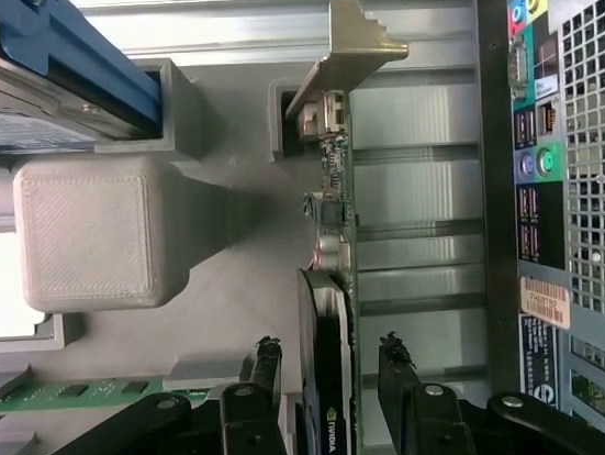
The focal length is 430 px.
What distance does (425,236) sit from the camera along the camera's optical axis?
0.742 ft

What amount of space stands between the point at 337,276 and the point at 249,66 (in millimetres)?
124

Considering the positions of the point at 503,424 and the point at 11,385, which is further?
the point at 11,385

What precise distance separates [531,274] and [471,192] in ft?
0.17

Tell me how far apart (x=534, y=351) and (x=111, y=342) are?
21.1 cm

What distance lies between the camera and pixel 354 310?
0.15 meters

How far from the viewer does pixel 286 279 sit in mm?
223

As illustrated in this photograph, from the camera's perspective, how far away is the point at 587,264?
0.16 metres

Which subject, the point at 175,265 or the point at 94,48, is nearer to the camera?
the point at 175,265

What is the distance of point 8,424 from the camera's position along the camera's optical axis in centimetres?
22.2

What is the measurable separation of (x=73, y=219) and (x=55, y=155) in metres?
0.16

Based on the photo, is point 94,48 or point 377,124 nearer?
point 94,48

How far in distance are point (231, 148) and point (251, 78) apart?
0.04 meters

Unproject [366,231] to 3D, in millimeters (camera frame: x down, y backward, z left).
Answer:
(2, -226, -33)

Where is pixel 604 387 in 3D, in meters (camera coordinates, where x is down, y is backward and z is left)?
(0.063, -0.165, -0.118)

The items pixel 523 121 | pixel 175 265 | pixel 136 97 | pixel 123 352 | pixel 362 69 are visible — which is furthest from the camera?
pixel 123 352

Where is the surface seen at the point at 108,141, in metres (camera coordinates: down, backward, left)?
(-0.035, -0.179, 0.080)

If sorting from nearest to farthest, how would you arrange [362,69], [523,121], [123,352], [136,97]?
1. [362,69]
2. [136,97]
3. [523,121]
4. [123,352]

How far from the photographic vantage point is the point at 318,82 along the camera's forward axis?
0.12 metres

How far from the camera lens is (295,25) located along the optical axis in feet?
0.72

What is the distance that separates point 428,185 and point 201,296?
0.429 feet

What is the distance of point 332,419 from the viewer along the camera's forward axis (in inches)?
5.79

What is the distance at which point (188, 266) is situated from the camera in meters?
0.09
